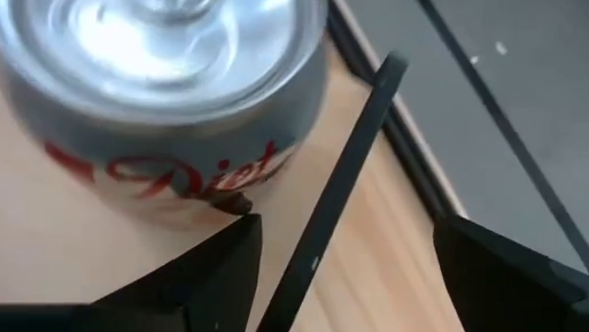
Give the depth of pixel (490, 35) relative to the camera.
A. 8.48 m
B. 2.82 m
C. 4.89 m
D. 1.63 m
D.
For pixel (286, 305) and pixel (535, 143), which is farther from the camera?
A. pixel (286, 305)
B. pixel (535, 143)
B.
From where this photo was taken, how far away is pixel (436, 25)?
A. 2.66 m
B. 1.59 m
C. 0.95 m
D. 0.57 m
B.
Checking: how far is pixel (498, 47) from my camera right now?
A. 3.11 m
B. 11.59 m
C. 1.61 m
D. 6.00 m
C.
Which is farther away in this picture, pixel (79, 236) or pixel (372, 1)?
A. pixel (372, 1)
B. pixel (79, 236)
A.
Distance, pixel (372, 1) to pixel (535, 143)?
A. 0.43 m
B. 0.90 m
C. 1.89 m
B.
